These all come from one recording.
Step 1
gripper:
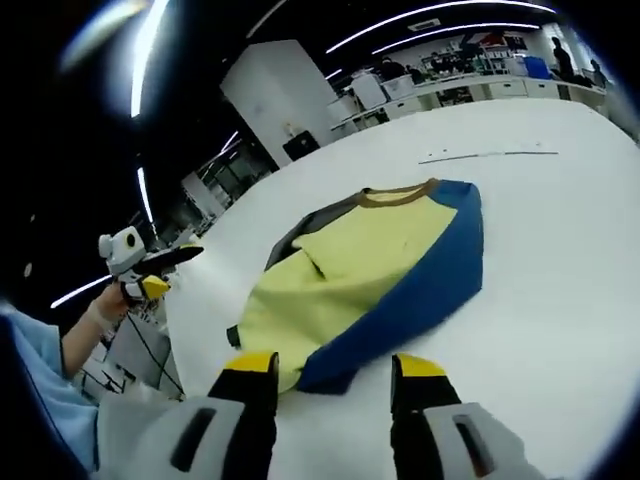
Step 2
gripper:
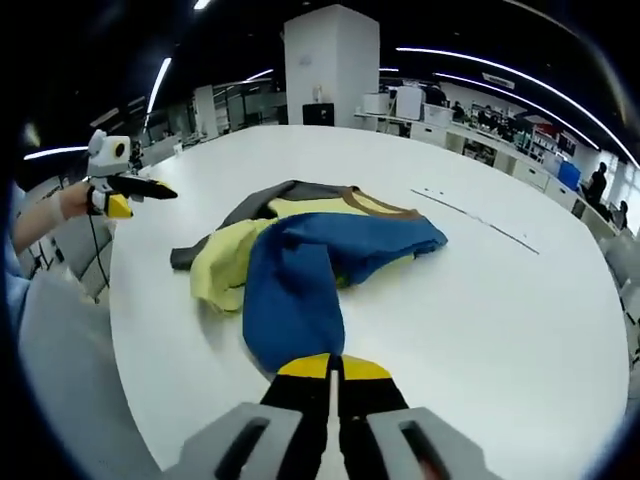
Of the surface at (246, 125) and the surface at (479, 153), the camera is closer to the surface at (479, 153).
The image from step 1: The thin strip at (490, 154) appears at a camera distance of 25 cm.
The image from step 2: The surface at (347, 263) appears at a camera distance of 20 cm.
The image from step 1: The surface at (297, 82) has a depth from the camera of 210 cm.
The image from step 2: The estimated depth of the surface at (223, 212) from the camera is 35 cm.
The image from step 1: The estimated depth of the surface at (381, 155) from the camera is 50 cm.
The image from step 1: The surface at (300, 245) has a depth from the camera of 29 cm.
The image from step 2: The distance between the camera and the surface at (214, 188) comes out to 45 cm.
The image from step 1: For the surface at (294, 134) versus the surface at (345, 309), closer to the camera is the surface at (345, 309).
